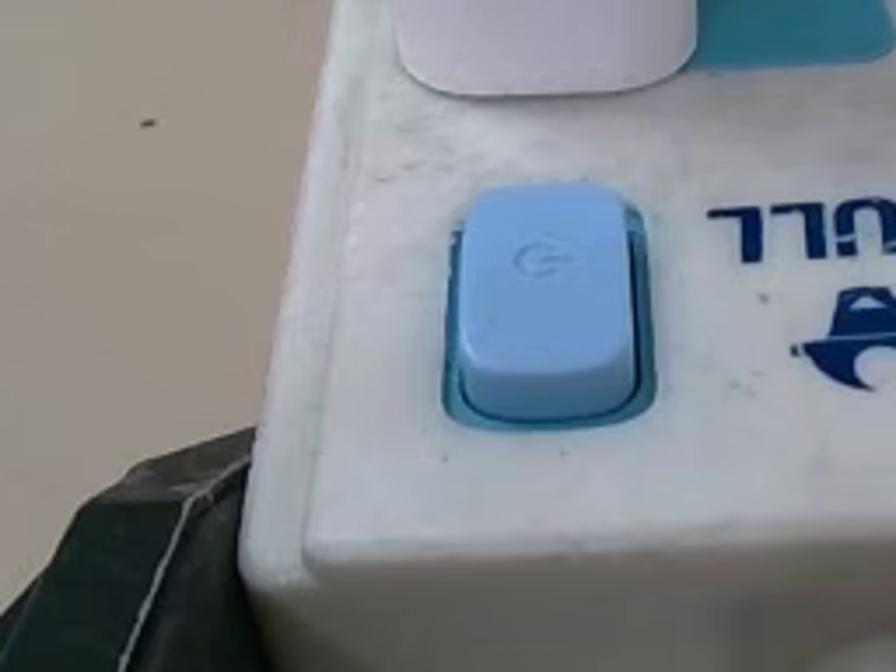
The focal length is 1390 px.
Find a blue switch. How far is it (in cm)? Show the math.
Pixel: (540, 264)
Endpoints: (453, 304), (635, 304)
Size in pixels = 635 - 453 = 182 px
True size ≈ 1.1 cm
Depth = focal length * true size / size in pixels = 1390 * 1.1 / 182 = 8.4 cm
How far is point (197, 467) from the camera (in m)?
0.09
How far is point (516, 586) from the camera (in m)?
0.08
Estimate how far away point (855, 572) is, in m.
0.08
